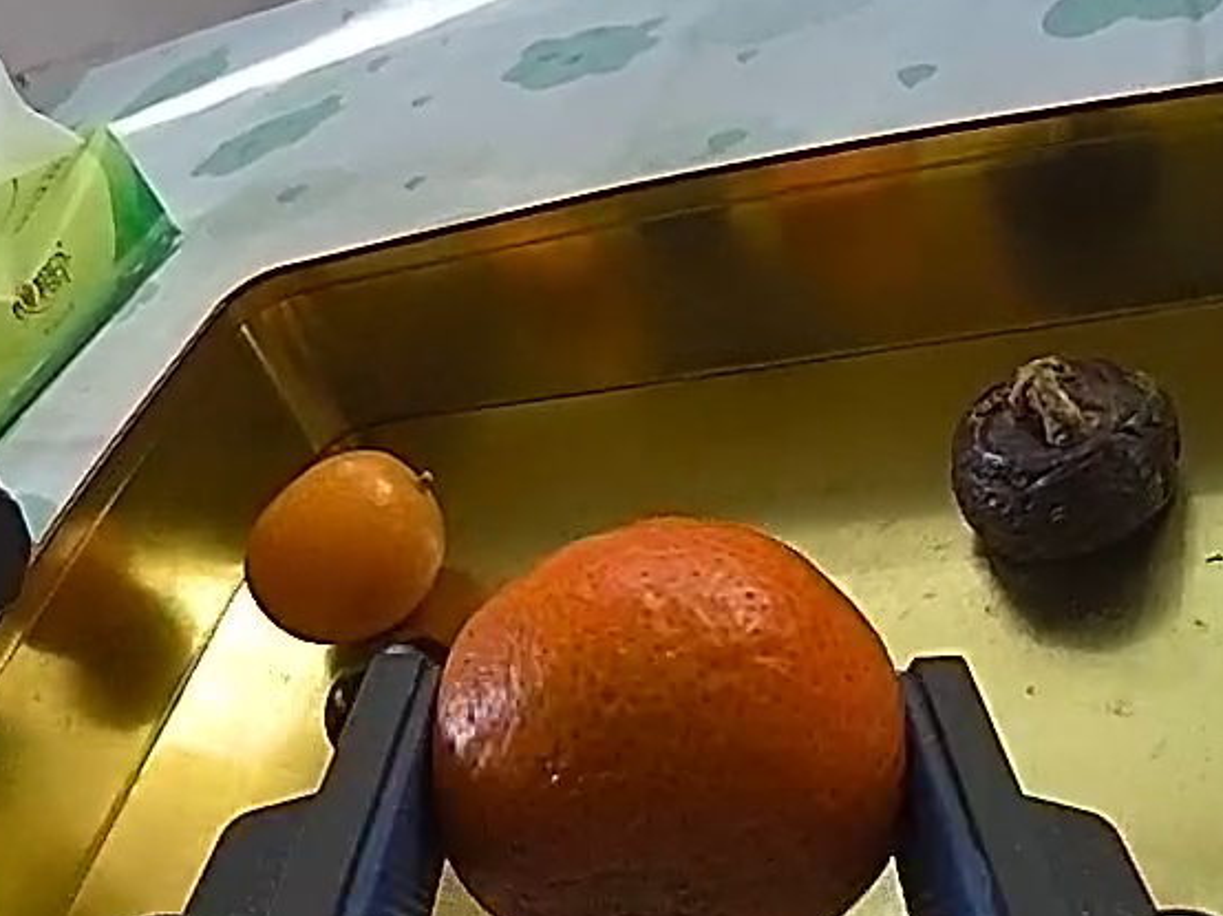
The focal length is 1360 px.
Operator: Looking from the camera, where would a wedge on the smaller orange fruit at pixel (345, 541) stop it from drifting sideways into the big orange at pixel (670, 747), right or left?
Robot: right
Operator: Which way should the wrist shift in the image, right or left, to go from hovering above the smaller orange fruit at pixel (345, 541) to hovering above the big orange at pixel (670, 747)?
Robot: right
